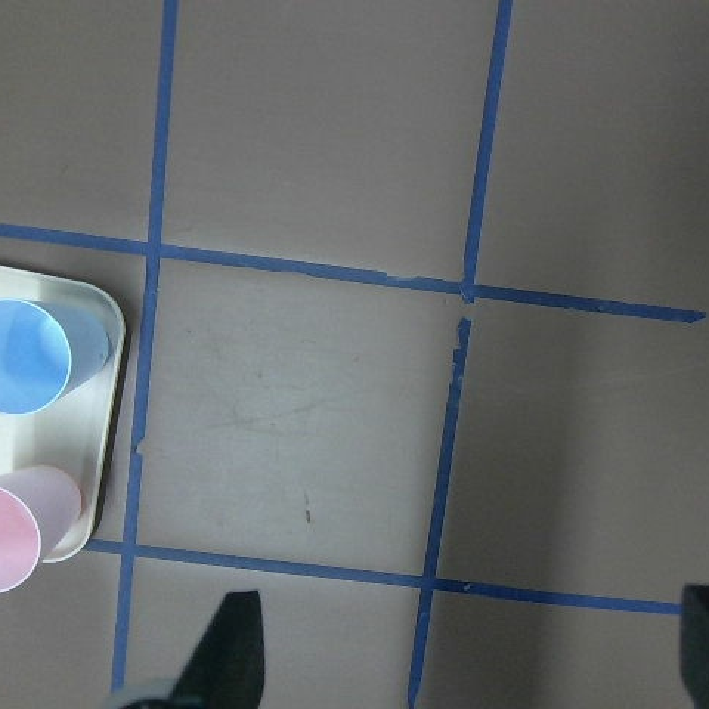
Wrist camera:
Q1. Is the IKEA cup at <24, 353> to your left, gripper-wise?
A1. Yes.

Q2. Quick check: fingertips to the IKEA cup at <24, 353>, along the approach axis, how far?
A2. Still 337 mm.

